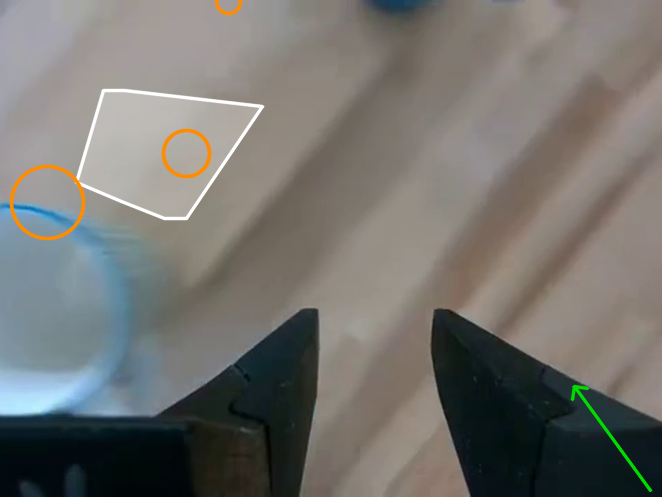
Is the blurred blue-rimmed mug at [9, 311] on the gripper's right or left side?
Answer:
left
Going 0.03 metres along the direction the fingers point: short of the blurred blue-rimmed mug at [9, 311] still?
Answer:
yep
